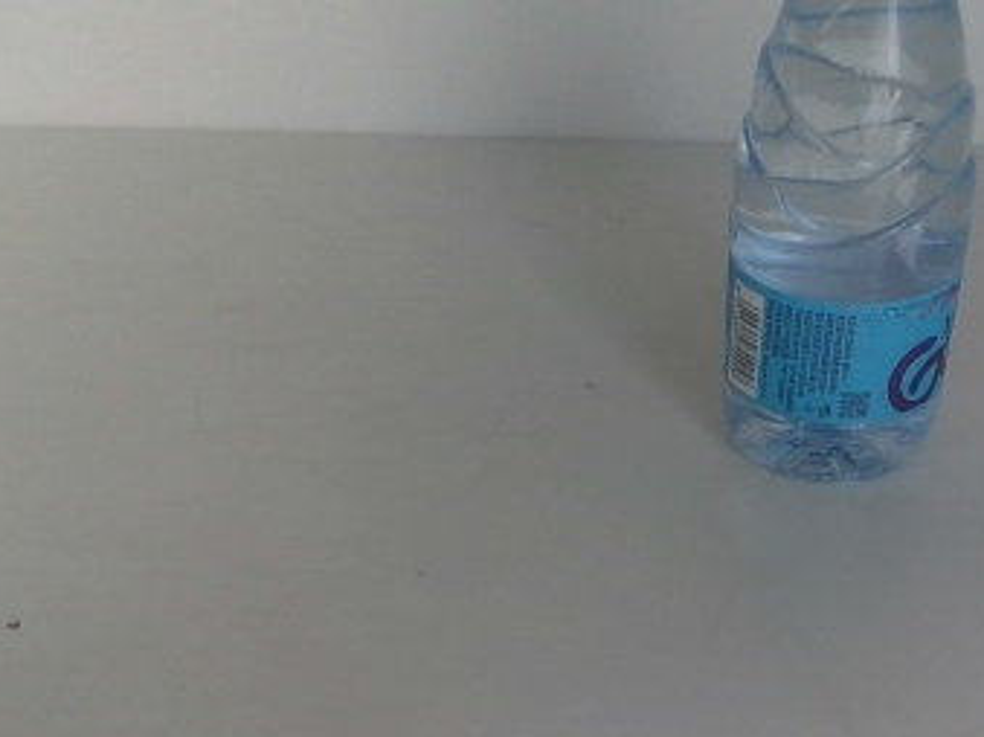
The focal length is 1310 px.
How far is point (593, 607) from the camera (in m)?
0.35
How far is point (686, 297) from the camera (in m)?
0.49
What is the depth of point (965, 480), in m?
0.40
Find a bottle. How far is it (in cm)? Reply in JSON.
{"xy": [857, 175], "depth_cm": 33.3}
